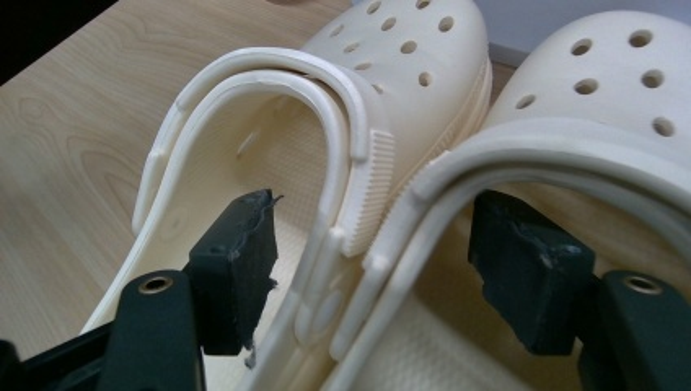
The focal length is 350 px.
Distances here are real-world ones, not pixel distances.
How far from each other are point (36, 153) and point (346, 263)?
30.6 cm

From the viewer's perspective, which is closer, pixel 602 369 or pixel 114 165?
pixel 602 369

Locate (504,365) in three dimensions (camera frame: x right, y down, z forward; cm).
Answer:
(6.3, 6.7, 13.9)

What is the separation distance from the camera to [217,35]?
309 mm

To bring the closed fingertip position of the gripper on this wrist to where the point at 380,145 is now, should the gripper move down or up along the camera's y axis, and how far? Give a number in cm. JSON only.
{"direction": "up", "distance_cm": 2.3}

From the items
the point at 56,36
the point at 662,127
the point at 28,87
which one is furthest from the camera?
the point at 56,36

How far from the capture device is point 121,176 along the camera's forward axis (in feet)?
0.801

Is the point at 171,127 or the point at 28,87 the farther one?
the point at 28,87

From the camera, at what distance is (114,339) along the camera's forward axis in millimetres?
57

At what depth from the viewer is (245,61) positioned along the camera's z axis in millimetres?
120

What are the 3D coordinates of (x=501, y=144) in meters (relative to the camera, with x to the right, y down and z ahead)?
(0.034, -0.011, 0.076)

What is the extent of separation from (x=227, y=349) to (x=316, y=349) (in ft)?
0.149

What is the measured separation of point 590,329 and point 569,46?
0.115m

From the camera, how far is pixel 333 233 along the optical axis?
100mm

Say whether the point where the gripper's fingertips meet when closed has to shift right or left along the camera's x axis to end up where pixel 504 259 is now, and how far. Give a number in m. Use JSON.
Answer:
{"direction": "right", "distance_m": 0.027}

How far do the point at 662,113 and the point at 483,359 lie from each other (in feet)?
0.351

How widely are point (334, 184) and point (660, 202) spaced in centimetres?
7.5

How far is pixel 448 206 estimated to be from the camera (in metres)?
0.088

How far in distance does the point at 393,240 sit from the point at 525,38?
0.632ft

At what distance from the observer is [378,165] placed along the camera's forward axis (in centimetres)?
10.3

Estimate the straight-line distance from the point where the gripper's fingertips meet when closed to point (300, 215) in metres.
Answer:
0.088

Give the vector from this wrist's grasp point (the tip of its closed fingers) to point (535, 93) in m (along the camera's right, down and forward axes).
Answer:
(0.060, -0.045, 0.014)

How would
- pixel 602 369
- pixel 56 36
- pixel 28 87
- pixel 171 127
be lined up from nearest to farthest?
pixel 602 369
pixel 171 127
pixel 28 87
pixel 56 36

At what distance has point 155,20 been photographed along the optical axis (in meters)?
0.347

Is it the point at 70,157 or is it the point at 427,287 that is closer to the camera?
the point at 427,287

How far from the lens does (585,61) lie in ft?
0.420

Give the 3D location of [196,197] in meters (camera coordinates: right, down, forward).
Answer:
(-0.070, 0.001, 0.167)
